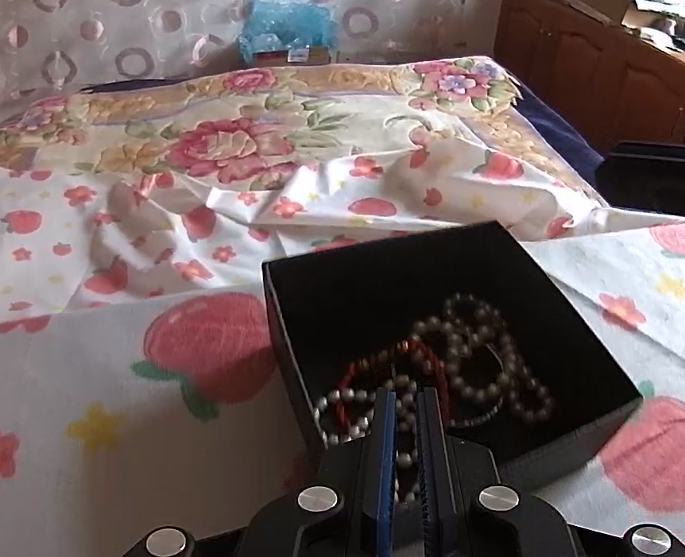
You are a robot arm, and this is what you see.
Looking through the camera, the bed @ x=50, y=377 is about 23 cm away.
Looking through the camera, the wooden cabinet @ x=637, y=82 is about 131 cm away.
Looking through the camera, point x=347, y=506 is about 8 cm away.
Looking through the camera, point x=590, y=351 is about 19 cm away.
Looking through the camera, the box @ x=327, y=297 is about 24 cm away.
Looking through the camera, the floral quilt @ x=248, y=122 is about 107 cm away.
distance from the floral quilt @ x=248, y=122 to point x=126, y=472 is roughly 98 cm
